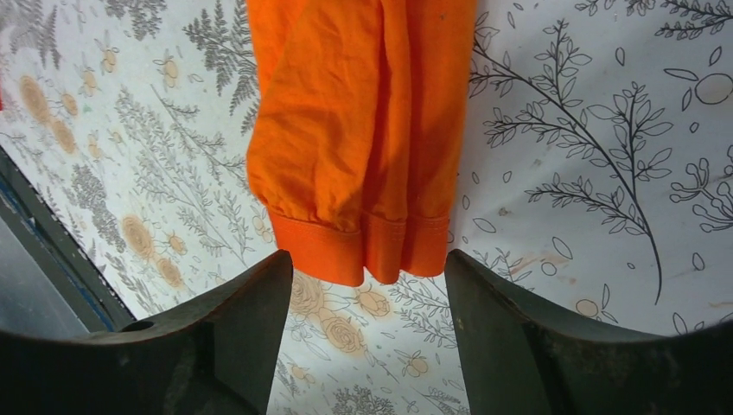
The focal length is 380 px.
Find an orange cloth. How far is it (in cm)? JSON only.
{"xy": [365, 60], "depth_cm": 13.3}
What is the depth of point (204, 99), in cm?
21.8
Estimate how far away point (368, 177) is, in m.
0.148
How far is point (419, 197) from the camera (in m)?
0.153
